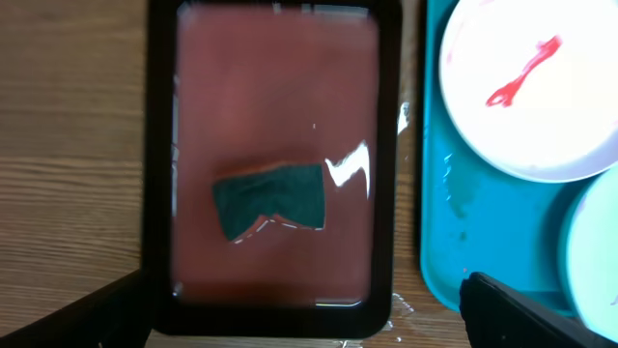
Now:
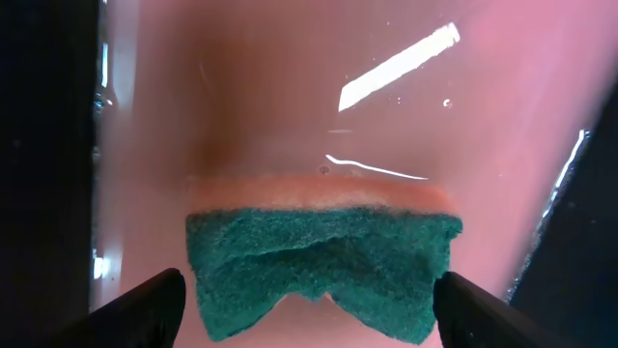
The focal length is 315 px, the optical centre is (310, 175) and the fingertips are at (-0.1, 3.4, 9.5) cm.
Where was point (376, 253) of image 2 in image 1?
[290, 182]
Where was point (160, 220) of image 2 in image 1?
[200, 193]
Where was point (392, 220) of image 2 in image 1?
[294, 169]
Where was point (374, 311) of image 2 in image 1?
[294, 210]
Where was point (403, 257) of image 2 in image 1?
[302, 183]
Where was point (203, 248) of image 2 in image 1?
[219, 194]
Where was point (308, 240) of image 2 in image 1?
[260, 182]
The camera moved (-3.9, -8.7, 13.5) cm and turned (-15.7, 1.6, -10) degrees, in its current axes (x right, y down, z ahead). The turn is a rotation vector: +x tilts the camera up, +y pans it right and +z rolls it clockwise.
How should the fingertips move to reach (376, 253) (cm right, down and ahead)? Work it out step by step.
Same point in image 1: (290, 182)
Lens distortion: small
With the camera's turn undone = (290, 182) rotated by (15.7, -1.6, 10) degrees = (287, 90)
Shift in y = 90 - 253 = -163 px
Pixels from centre = 90 - 175 = -85 px
Depth = (focal length · move down - pixels from centre · move ahead) / shift = (315 · (-8.7) - (-85) · 13.5) / (-163) = (-2740.5 - (-1147.5)) / (-163) = -1593 / (-163) = 9.8 cm
Right of the camera = (x - centre x) · depth / focal length = (376 - 310) · 9.8 / 315 = 2.1 cm
Down from the camera = (y - centre y) · depth / focal length = (253 - 175) · 9.8 / 315 = 2.4 cm
Offset = (right, down, depth) - fingertips = (2.1, 2.4, 9.8) - (-0.1, 3.4, 9.5) = (2.2, -1.0, 0.3) cm
Between the fingers? maybe
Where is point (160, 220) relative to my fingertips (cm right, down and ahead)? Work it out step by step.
Same point in image 1: (200, 193)
Lens distortion: small
With the camera's turn undone = (200, 193) rotated by (15.7, -1.6, 10) degrees = (193, 84)
Shift in y = 84 - 220 = -136 px
Pixels from centre = 84 - 175 = -91 px
Depth = (focal length · move down - pixels from centre · move ahead) / shift = (315 · (-8.7) - (-91) · 13.5) / (-136) = (-2740.5 - (-1228.5)) / (-136) = -1512 / (-136) = 11.1 cm
Right of the camera = (x - centre x) · depth / focal length = (160 - 310) · 11.1 / 315 = -5.3 cm
Down from the camera = (y - centre y) · depth / focal length = (220 - 175) · 11.1 / 315 = 1.6 cm
Offset = (right, down, depth) - fingertips = (-5.3, 1.6, 11.1) - (-0.1, 3.4, 9.5) = (-5.2, -1.8, 1.6) cm
Between the fingers? no
